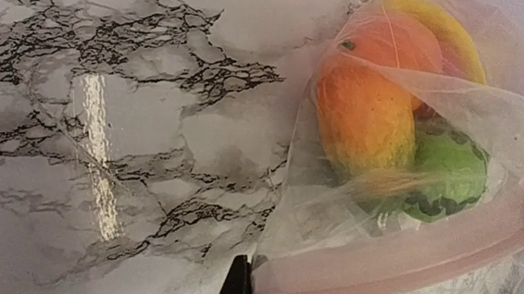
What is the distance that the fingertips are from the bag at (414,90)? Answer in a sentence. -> The gap between the jaw tips and the bag at (414,90) is about 4.8 in.
